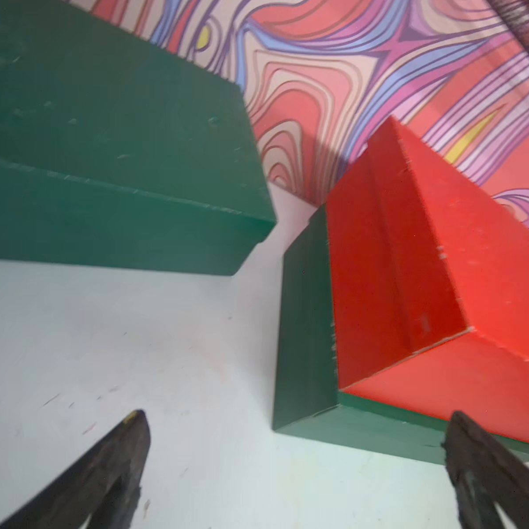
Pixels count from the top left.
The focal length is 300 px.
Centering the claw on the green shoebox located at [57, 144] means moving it 7.1 in left and 2.3 in up.
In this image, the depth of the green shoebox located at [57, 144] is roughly 9.0 in.
